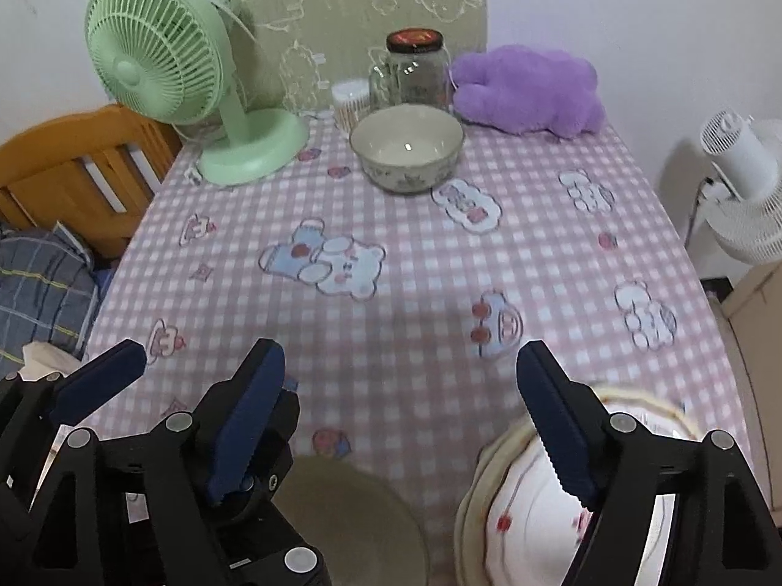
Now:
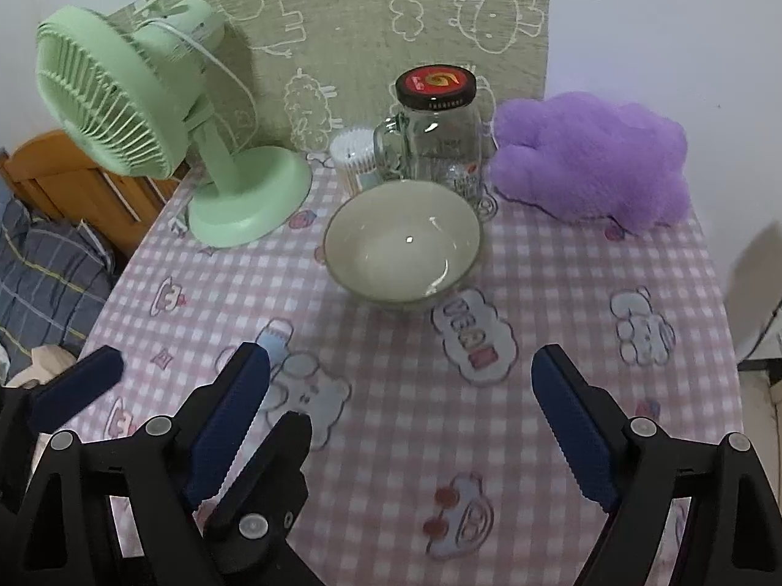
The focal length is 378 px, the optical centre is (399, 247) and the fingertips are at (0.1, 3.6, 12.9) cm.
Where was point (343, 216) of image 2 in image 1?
[359, 130]
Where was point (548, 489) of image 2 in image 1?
[554, 293]
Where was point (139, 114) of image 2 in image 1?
[208, 48]
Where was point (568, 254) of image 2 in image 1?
[521, 153]
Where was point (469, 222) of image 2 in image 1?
[453, 125]
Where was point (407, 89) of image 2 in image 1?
[396, 42]
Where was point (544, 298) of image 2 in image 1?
[511, 179]
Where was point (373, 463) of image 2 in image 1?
[417, 297]
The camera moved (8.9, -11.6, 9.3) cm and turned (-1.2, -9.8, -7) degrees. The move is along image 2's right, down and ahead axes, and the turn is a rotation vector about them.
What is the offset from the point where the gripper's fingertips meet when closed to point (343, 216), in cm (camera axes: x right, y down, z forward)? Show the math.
Same point in image 1: (359, 130)
Lens distortion: small
With the camera's turn undone = (359, 130) rotated by (1.2, 9.8, 7) degrees = (439, 121)
Shift in x = 439 - 343 = 96 px
Pixels from centre = 439 - 399 = 40 px
Depth = (focal length * move right - pixels from centre * move ahead) / shift = (378 * 8.9 - 40 * 9.3) / 96 = (3364.2 - 372) / 96 = 2992.2 / 96 = 31.2 cm
Right of the camera = (x - centre x) * depth / focal length = (343 - 399) * 31.2 / 378 = -4.6 cm
Down from the camera = (y - centre y) * depth / focal length = (216 - 247) * 31.2 / 378 = -2.6 cm
From the fingertips = (right, down, depth) - fingertips = (-4.6, -2.6, 31.2) - (0.1, 3.6, 12.9) = (-4.7, -6.2, 18.3) cm
If I closed now, would that point be between the fingertips? no
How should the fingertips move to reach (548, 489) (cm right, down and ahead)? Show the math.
Same point in image 1: (554, 293)
Lens distortion: too large to triangulate
Depth ~ 21.5 cm
Right of the camera ~ 10.7 cm
Down from the camera ~ 17.4 cm
From the fingertips = (right, down, depth) - fingertips = (10.7, 17.4, 21.5) - (0.1, 3.6, 12.9) = (10.6, 13.8, 8.6) cm
If I closed now, would that point be between the fingertips? no
